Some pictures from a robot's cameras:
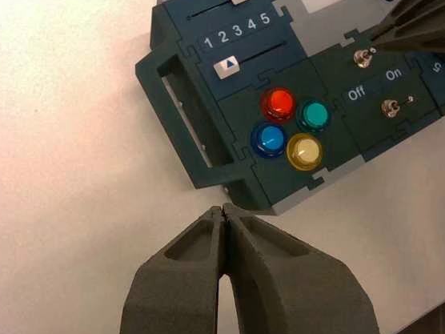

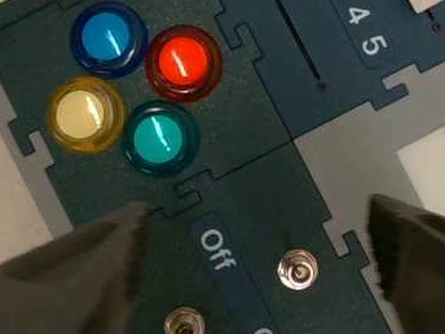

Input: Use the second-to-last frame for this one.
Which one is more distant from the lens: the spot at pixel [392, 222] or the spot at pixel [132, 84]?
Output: the spot at pixel [392, 222]
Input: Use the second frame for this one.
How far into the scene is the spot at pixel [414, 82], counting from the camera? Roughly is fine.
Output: 22 cm
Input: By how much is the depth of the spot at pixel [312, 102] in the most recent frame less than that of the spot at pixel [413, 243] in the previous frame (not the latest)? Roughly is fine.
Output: 20 cm
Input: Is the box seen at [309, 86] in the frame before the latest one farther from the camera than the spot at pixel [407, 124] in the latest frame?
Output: yes
